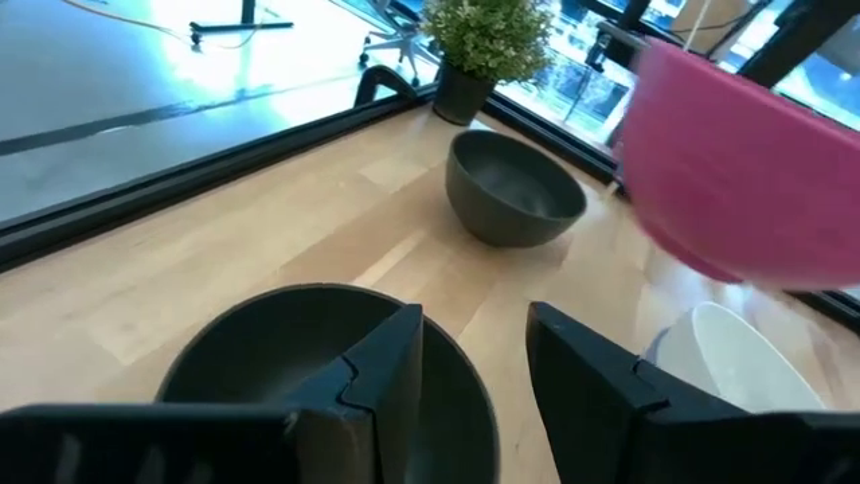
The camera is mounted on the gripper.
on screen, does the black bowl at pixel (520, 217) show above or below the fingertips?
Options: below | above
above
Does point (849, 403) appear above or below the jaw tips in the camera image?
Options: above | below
below
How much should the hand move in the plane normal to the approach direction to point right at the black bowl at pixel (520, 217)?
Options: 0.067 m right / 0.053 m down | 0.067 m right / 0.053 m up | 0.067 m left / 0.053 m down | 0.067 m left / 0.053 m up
0.067 m right / 0.053 m down
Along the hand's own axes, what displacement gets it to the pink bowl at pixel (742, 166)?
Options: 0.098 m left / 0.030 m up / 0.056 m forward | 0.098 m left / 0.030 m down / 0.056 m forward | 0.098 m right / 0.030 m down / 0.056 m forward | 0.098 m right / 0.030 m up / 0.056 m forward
0.098 m right / 0.030 m up / 0.056 m forward
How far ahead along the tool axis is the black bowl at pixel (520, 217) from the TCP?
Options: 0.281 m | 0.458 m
0.281 m
